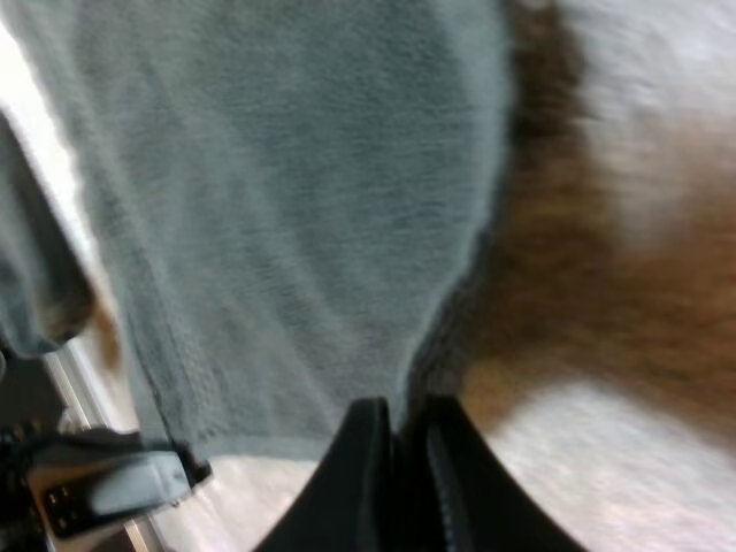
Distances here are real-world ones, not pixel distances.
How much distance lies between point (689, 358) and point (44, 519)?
0.302 metres

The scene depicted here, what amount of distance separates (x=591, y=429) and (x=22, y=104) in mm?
399

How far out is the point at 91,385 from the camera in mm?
604

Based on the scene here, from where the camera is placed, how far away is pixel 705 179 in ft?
0.338

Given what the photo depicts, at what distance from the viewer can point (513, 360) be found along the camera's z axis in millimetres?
157

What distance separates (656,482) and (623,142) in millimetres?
69

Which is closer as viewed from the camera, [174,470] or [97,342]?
[174,470]

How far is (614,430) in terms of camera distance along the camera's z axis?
0.462 feet

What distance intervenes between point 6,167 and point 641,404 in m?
0.439

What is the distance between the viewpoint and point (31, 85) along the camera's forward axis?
0.385m

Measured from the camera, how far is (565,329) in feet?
0.462

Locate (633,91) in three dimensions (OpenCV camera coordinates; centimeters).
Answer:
(3.9, -2.9, 10.6)

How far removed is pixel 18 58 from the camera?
0.382 metres

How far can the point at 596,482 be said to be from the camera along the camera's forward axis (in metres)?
0.152

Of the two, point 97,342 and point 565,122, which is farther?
point 97,342

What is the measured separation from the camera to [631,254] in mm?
120

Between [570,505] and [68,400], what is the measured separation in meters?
0.628

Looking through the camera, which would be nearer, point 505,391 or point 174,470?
point 505,391

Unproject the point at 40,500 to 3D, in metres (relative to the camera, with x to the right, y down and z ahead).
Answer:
(-0.153, 0.098, 0.323)

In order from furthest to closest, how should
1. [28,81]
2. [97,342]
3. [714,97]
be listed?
[97,342]
[28,81]
[714,97]

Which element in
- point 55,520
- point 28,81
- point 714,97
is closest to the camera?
point 714,97

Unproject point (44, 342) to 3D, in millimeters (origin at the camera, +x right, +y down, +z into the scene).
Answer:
(-228, 38, 486)
